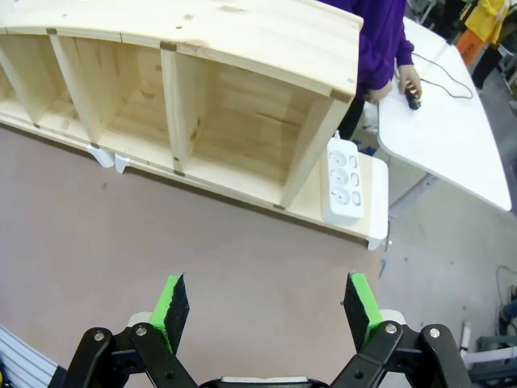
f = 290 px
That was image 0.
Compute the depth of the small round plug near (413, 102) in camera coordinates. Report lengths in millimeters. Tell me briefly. Roughly 838 mm.
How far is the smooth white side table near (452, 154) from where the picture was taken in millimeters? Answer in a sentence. I'd estimate 802 mm.
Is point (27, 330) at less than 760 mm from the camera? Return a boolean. true
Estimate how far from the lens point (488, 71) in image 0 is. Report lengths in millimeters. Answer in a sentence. Its depth is about 2470 mm.
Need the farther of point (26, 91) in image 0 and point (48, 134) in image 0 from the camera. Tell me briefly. Point (48, 134) in image 0.
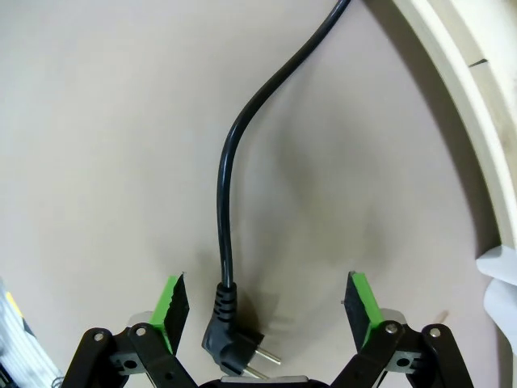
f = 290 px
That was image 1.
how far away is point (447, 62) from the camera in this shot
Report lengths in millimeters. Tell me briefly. Estimated at 109 mm.
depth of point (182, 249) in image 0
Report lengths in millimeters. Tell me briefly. About 511 mm from the camera.
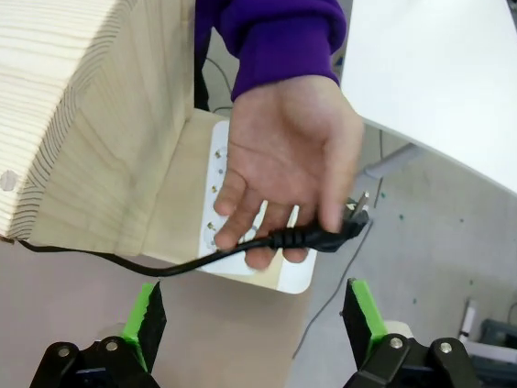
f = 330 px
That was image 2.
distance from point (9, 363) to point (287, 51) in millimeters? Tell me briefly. approx 537 mm
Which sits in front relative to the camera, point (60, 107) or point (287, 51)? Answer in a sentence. Point (60, 107) is closer to the camera.
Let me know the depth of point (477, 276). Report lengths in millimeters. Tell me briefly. 1533 mm from the camera.
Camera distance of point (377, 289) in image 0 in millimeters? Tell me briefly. Approximately 543 mm.
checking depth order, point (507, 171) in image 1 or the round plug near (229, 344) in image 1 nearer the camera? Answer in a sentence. I'd say point (507, 171) in image 1.
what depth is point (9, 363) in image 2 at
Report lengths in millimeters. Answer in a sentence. I'd estimate 344 mm.
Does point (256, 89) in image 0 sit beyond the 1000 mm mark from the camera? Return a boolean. false
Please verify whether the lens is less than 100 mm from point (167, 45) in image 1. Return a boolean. false
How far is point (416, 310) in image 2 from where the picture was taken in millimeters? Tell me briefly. Roughly 1419 mm.
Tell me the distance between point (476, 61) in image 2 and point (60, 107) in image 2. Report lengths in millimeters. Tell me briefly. 869 mm or so.
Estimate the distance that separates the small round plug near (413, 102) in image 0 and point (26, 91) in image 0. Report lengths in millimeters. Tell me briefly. 1069 mm
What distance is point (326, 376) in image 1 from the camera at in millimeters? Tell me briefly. Around 193 mm.
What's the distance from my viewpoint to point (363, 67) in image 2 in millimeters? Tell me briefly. 567 mm from the camera.
